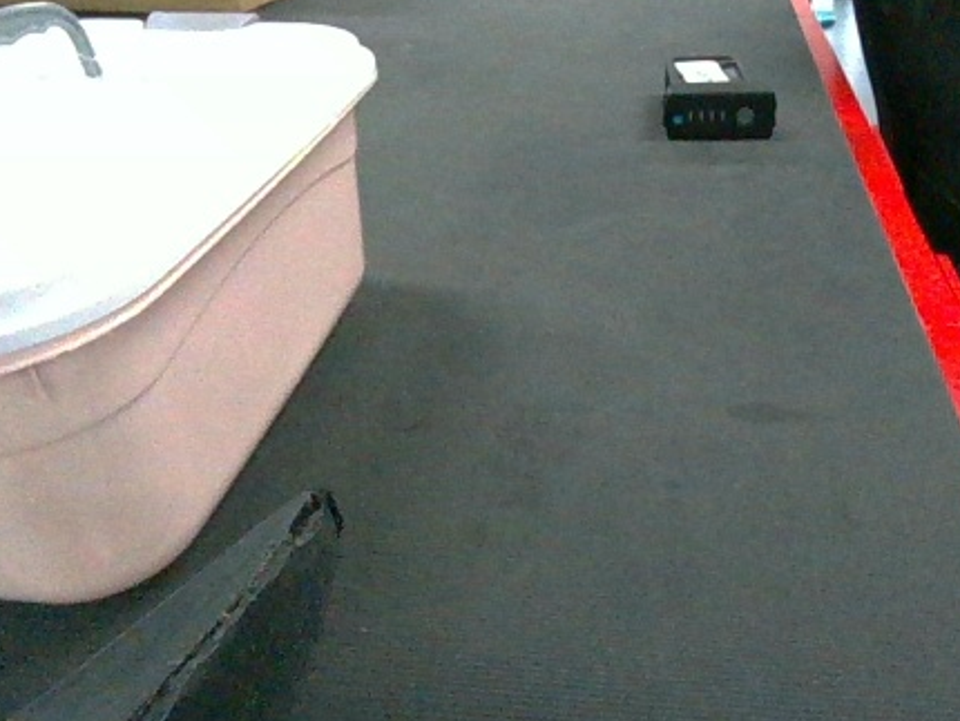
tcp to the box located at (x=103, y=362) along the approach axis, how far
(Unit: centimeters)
Around 16.5 centimeters.
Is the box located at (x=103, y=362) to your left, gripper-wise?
Yes.
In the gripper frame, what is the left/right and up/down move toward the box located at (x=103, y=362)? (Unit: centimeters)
Left: 17.8 centimeters, down: 9.0 centimeters.
